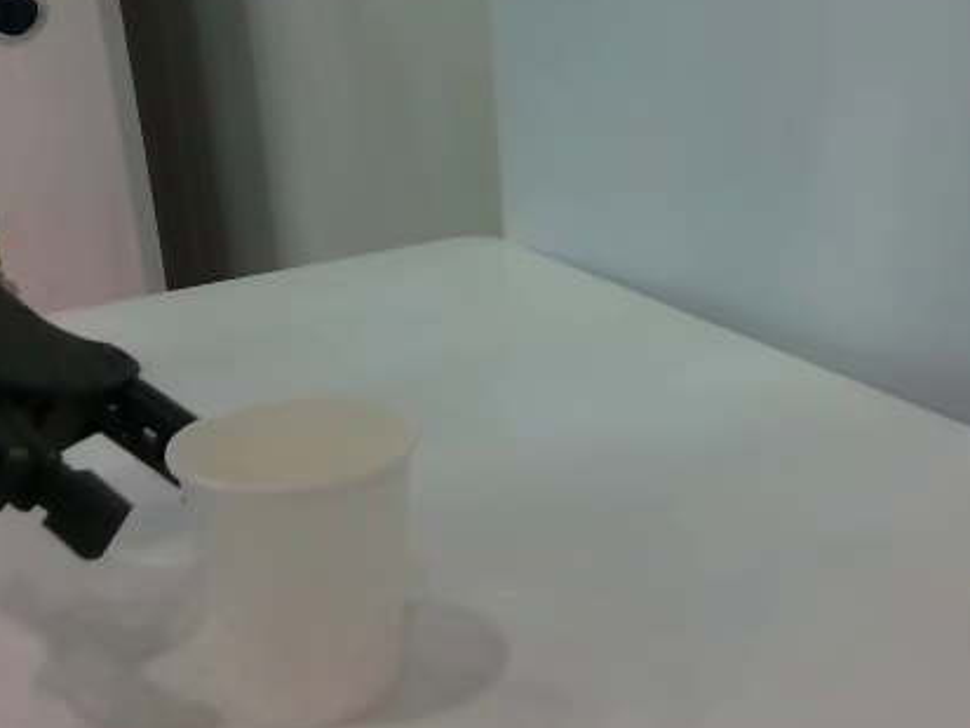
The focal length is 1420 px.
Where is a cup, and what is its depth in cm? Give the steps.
Position in the image: (294, 585)
Edges: (292, 402), (292, 724)
Apparent size = 724 - 402 = 322 px
Physical size: about 10.0 cm
Depth = focal length * physical size / apparent size = 1420 * 10.0 / 322 = 44.1 cm
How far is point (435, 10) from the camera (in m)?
1.25
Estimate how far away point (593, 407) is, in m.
0.66
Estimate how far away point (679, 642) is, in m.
0.46
